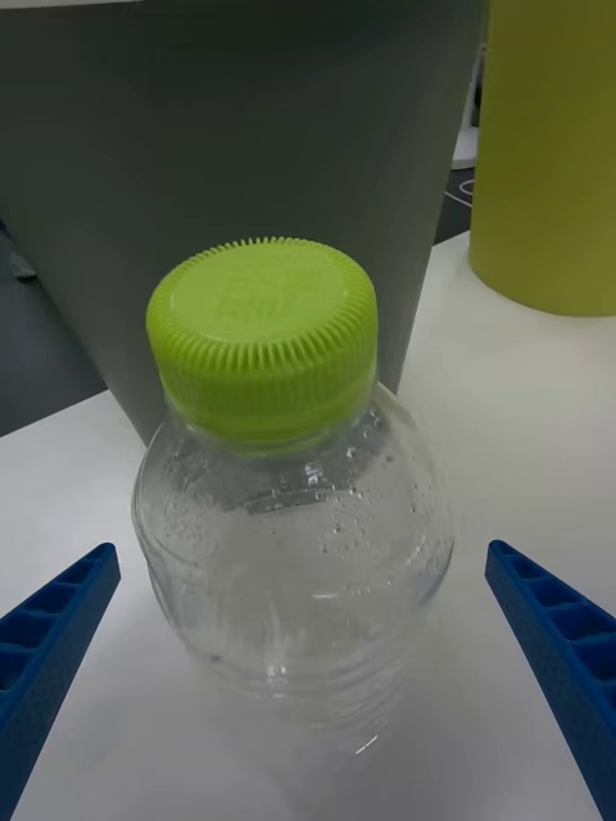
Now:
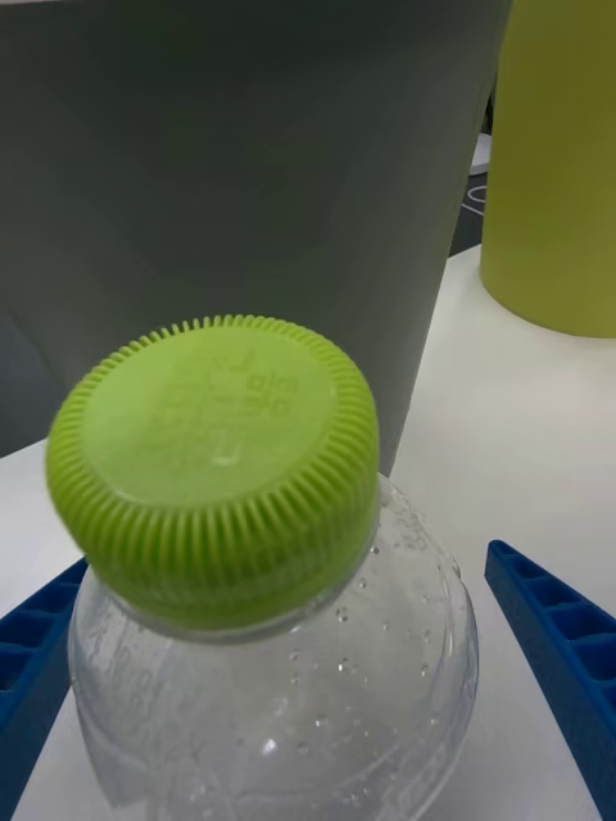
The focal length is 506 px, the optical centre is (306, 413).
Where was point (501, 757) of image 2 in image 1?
[483, 682]
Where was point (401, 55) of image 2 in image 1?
[393, 41]
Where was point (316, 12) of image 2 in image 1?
[324, 3]
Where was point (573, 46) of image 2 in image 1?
[553, 39]
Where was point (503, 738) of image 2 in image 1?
[486, 666]
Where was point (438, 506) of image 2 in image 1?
[428, 467]
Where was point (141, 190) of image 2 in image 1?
[173, 154]
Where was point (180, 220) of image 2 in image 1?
[205, 181]
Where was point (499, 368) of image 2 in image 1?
[487, 345]
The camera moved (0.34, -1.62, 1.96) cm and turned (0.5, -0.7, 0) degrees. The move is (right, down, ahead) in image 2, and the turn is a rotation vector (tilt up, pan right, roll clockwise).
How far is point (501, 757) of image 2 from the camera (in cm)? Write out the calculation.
In image 1: (483, 682)
Lens distortion: small
Corrected for the turn = (483, 682) rotated by (-0.5, 0.7, 0) degrees = (491, 689)
Parallax in y = 689 - 757 = -68 px
Pixels from centre = 689 - 413 = 276 px
Depth = (focal length * move down - pixels from centre * move ahead) / parallax = (506 * (-1.62) - 276 * 1.96) / (-68) = (-819.72 - 540.96) / (-68) = -1360.68 / (-68) = 20.0 cm
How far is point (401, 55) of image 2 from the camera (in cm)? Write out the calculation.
In image 1: (393, 41)
Lens distortion: small
Corrected for the turn = (393, 41) rotated by (-0.5, 0.7, 0) degrees = (399, 47)
Parallax in y = 47 - 55 = -8 px, too small to triangulate
Depth by eye: about 10.2 cm
